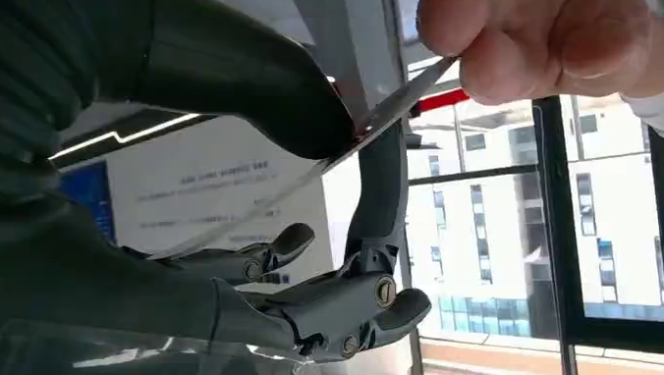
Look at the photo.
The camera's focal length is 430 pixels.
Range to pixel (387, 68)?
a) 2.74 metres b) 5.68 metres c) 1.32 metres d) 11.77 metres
c
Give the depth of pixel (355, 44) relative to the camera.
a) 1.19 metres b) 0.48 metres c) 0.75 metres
a
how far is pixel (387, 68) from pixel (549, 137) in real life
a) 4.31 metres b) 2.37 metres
b
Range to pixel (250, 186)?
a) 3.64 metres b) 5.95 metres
a
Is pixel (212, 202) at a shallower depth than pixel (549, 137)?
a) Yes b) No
b
